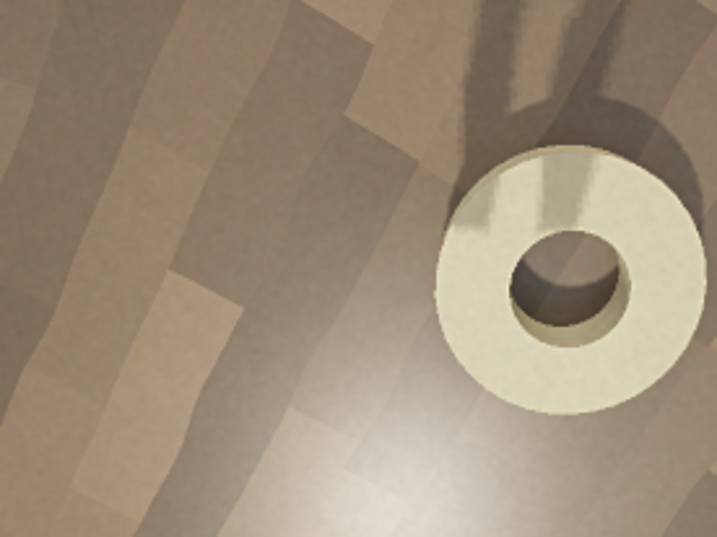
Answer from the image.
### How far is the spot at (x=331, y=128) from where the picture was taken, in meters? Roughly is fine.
0.23

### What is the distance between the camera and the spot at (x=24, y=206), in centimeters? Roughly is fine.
24

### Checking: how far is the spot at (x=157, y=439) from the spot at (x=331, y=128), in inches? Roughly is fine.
4

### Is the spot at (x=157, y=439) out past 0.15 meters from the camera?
yep

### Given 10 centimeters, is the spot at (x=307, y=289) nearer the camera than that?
nope

